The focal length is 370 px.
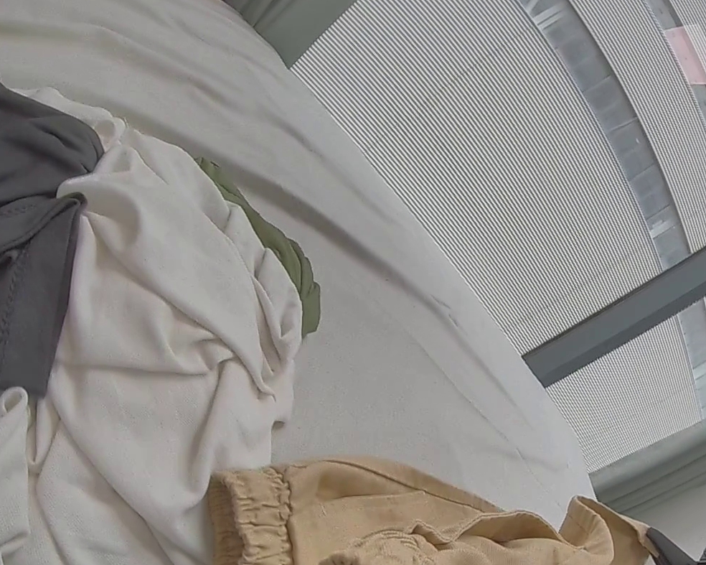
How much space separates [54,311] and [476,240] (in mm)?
1202

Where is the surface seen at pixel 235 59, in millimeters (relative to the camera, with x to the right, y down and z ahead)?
(-208, -402, 630)

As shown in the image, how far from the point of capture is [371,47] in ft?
3.344

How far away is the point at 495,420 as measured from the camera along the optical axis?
1.756ft

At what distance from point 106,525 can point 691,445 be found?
78.67 inches

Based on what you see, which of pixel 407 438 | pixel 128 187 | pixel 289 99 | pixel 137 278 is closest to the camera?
pixel 137 278

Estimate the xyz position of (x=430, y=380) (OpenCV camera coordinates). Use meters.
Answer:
(0.095, 0.117, 0.435)

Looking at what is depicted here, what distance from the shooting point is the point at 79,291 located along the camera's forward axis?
0.132 meters

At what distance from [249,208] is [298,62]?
96.1cm

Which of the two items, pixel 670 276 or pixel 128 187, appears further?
pixel 670 276

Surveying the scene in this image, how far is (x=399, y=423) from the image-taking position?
1.066ft

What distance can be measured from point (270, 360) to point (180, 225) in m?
0.091

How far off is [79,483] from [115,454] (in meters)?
0.016

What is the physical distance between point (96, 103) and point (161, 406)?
0.885 ft

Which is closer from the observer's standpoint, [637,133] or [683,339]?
[637,133]

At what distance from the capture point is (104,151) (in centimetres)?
20.1

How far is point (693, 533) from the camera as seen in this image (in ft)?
3.433

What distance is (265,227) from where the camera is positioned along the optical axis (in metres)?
0.287

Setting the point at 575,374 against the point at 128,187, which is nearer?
the point at 128,187

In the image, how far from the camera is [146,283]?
0.151 meters

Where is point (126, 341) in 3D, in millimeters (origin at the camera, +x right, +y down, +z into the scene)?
(-90, 19, 135)

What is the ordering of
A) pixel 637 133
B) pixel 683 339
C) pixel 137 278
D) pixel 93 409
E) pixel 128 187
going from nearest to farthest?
pixel 93 409 → pixel 137 278 → pixel 128 187 → pixel 637 133 → pixel 683 339

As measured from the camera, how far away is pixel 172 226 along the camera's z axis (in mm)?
183
